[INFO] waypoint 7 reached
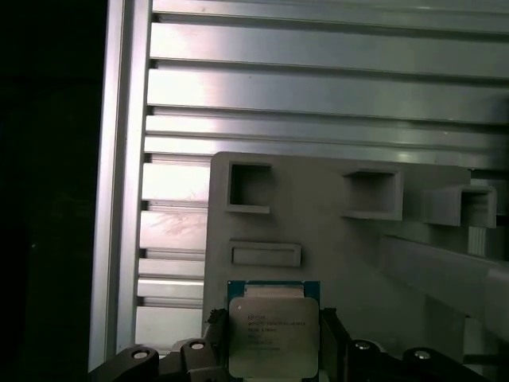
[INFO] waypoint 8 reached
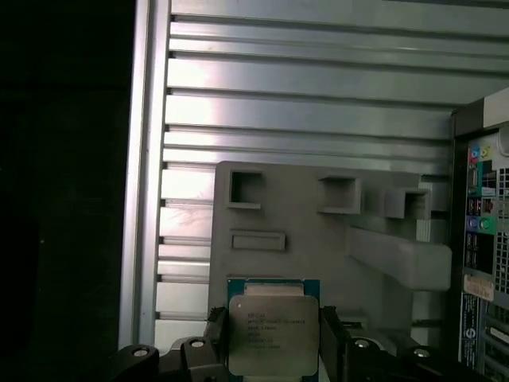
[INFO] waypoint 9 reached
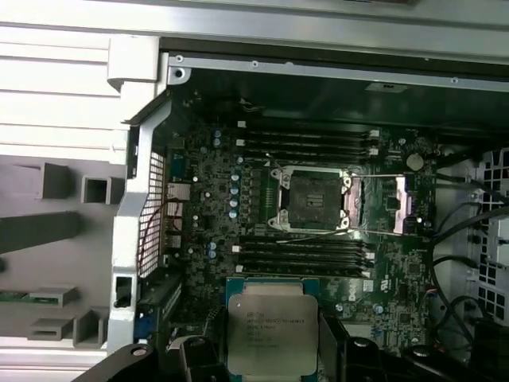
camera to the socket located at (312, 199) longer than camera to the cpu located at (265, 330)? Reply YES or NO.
YES
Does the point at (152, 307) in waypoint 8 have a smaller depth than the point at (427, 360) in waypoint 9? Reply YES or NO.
NO
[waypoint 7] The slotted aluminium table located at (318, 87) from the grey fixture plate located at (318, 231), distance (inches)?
4.8 inches
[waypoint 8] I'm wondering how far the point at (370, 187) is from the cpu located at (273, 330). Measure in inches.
9.0 inches
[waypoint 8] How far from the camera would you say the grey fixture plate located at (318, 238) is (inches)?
13.0 inches
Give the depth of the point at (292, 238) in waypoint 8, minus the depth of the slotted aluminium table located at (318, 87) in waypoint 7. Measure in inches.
2.5 inches
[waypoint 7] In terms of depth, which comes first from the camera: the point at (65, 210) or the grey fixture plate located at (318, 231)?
the grey fixture plate located at (318, 231)
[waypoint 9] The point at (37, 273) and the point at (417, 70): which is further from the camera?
the point at (37, 273)
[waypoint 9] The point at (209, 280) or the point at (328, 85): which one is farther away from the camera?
the point at (209, 280)
